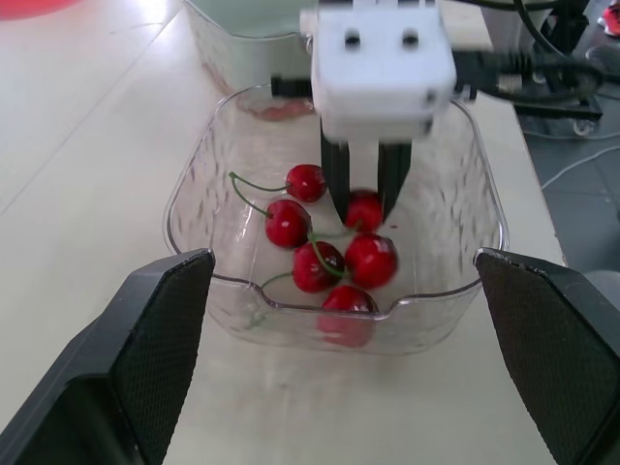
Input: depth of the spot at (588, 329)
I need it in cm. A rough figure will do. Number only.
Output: 6
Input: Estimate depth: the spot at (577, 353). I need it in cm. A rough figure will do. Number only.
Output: 6
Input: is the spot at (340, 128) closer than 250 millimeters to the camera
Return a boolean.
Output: true
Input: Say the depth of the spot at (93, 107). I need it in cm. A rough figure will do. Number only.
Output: 36
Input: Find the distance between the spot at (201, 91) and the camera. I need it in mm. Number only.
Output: 367
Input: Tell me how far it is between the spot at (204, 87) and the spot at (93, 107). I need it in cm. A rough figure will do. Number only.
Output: 11
